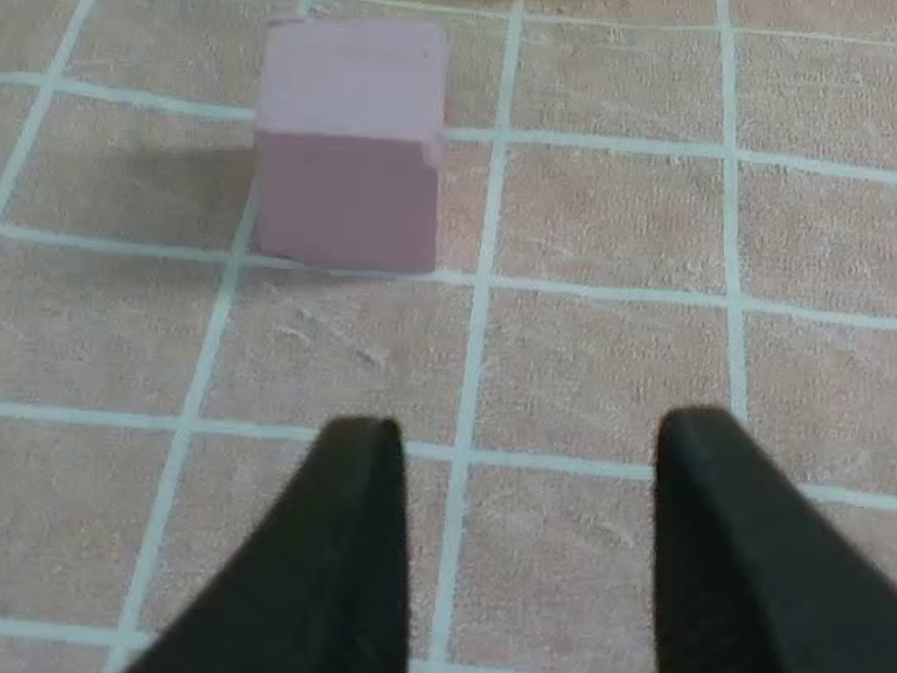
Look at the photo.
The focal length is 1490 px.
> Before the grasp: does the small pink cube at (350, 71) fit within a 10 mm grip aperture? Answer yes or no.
no
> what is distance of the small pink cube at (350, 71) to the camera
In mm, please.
274
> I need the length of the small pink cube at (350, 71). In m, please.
0.047
